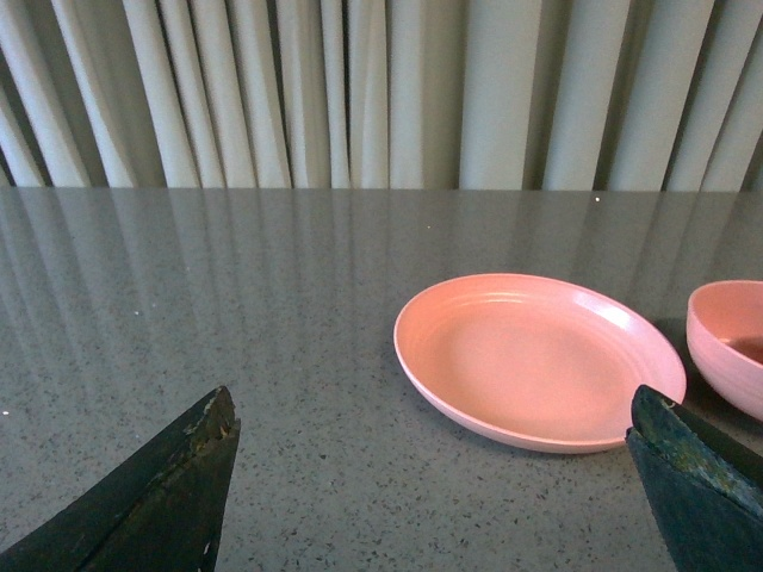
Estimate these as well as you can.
Query: Is the plate at (537, 362) less than 0.5m from where the fingers end? Yes or no?
Result: yes
Query: What about the bowl at (724, 316), within 0.8m of the jaw tips? Yes or no?
Result: yes
